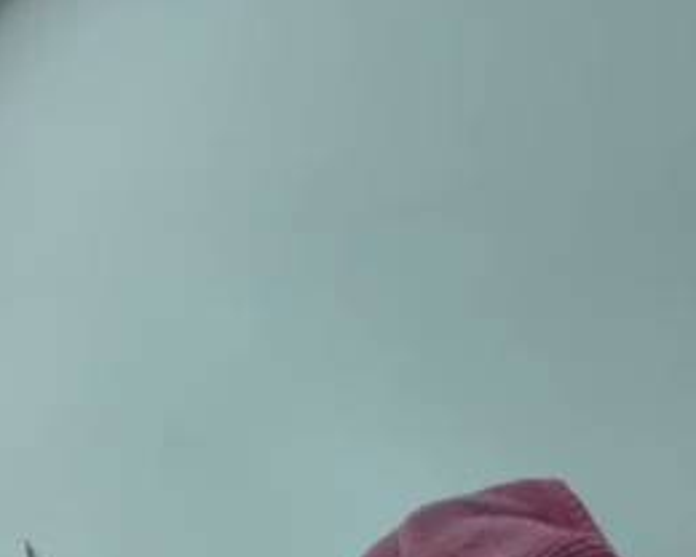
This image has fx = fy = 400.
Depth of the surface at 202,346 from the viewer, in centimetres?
82.3cm.
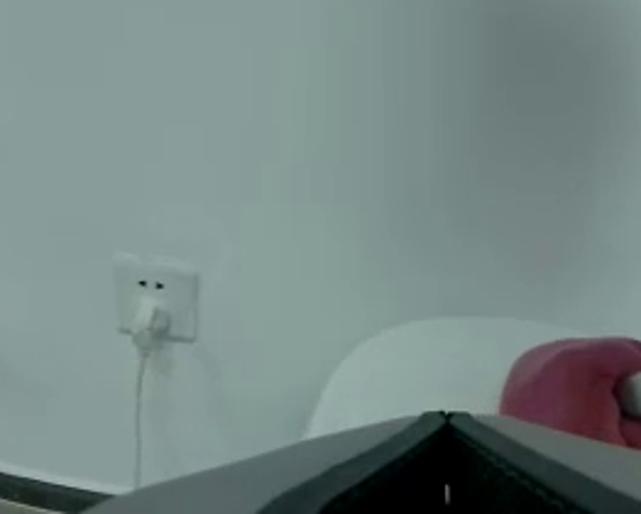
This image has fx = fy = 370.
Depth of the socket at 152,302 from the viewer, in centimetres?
37.7cm.
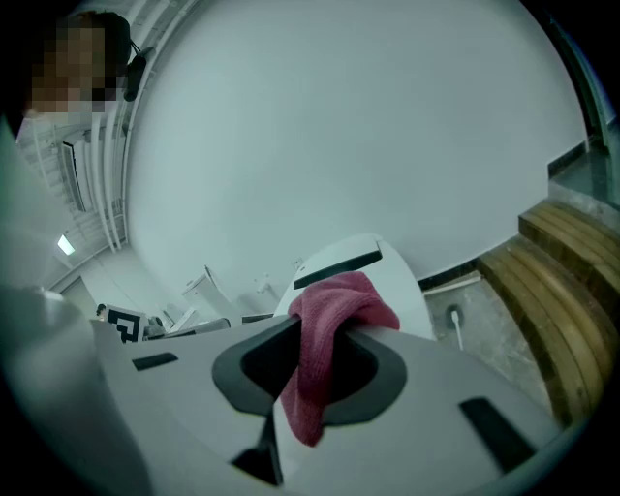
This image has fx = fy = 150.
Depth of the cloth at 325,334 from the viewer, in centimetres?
7.8cm.
